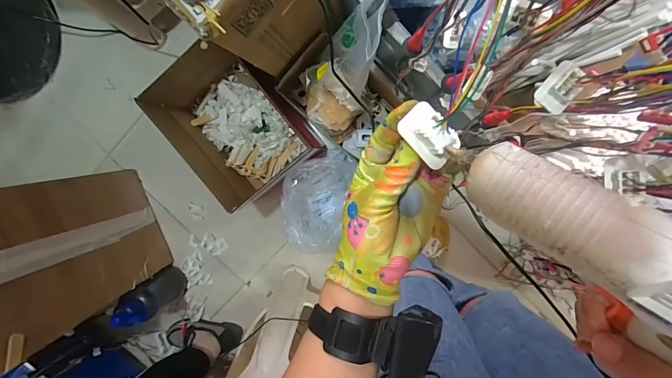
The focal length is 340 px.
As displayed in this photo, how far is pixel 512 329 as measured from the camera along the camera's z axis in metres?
0.50

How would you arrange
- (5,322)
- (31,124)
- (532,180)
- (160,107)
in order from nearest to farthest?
(532,180), (5,322), (160,107), (31,124)

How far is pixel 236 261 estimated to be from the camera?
1.09 metres

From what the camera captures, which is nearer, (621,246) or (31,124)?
(621,246)

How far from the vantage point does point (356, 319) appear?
10.37 inches

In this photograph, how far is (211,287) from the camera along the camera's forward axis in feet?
3.68

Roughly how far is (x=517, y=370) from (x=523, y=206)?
0.39 meters

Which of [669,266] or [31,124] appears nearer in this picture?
[669,266]

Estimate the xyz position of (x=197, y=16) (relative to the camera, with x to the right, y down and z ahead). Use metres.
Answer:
(-0.184, -0.228, 0.449)

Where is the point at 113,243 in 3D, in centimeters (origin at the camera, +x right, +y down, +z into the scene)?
(-59.1, 14.6, 90.2)

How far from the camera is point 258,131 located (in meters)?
0.98

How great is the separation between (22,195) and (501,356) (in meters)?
0.97

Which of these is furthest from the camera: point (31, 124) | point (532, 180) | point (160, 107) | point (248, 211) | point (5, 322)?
point (31, 124)

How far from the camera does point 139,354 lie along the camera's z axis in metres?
1.16

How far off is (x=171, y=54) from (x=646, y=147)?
46.53 inches

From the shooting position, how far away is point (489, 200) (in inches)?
7.35

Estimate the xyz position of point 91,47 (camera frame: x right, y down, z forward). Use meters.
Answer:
(-0.761, -0.442, 1.056)

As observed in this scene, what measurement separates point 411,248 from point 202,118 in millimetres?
904

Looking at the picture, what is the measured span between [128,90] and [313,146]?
70.2 cm

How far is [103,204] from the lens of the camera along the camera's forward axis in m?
0.88

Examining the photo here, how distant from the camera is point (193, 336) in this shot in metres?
1.09

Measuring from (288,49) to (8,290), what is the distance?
72.4 cm

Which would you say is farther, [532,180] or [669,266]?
[532,180]
